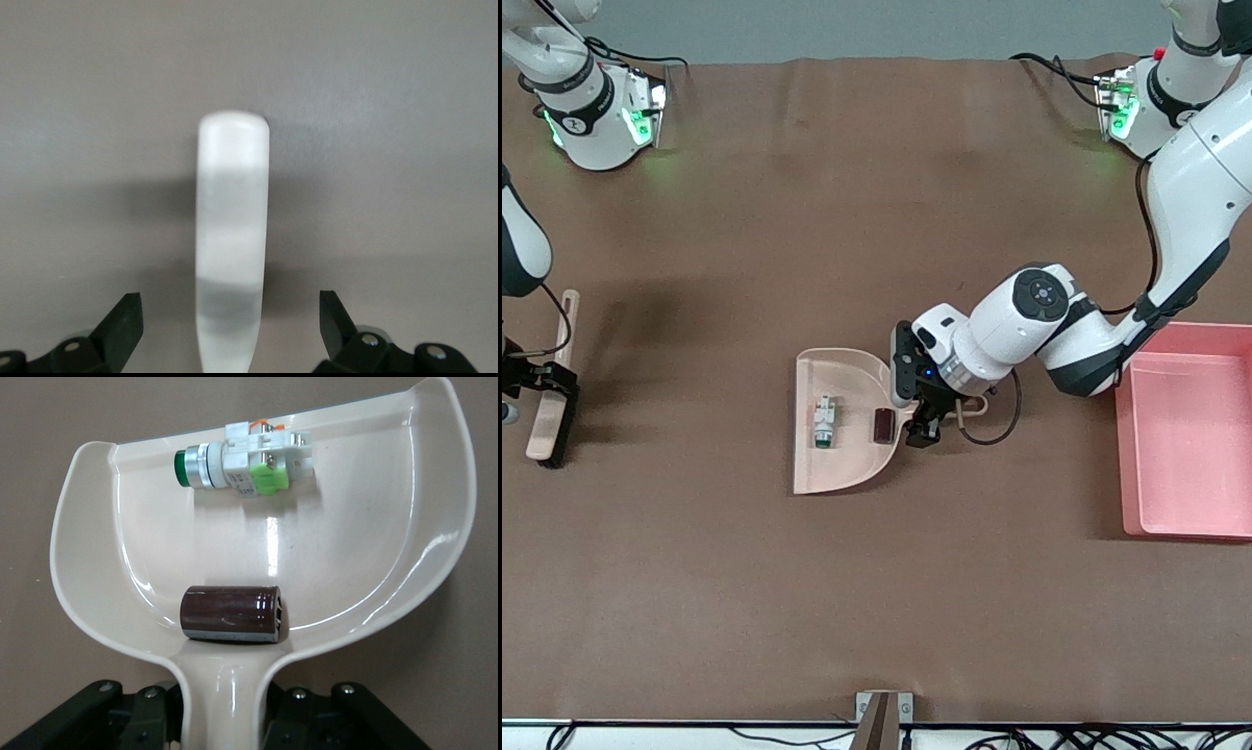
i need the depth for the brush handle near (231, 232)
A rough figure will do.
163 mm
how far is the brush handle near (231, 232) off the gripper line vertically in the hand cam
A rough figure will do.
up 35 mm
